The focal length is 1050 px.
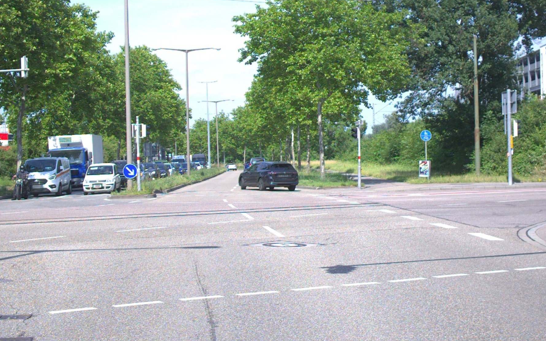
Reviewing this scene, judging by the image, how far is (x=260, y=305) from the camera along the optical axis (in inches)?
405

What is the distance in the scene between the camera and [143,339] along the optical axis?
8.46m

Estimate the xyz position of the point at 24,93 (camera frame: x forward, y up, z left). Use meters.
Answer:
(63.31, 4.66, 15.07)

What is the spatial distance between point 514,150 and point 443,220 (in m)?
36.8

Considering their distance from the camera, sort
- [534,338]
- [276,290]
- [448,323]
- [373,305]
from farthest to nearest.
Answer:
[276,290], [373,305], [448,323], [534,338]

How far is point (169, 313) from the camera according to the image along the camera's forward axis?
9753mm

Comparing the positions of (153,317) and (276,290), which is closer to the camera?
(153,317)

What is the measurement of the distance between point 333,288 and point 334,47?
44.6 m

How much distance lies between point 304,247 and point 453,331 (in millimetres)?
8103

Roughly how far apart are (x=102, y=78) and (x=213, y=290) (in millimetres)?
66154

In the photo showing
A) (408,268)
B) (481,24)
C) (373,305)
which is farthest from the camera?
(481,24)

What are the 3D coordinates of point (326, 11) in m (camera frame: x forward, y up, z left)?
(56.71, 8.54, -2.91)

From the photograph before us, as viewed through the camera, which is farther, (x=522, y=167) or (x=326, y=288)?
(x=522, y=167)

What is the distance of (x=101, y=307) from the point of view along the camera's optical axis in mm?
10221

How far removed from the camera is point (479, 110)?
65.5 m

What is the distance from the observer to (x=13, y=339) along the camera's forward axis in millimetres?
8627

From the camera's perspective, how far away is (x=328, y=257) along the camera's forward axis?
14.9 metres

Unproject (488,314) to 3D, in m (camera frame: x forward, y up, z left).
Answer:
(9.72, -1.32, -1.99)

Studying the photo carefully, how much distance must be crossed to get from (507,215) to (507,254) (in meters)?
10.0

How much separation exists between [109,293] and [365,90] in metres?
46.5

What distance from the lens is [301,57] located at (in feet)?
190

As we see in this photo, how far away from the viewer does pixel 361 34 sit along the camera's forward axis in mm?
58029

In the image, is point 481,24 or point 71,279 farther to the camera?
point 481,24
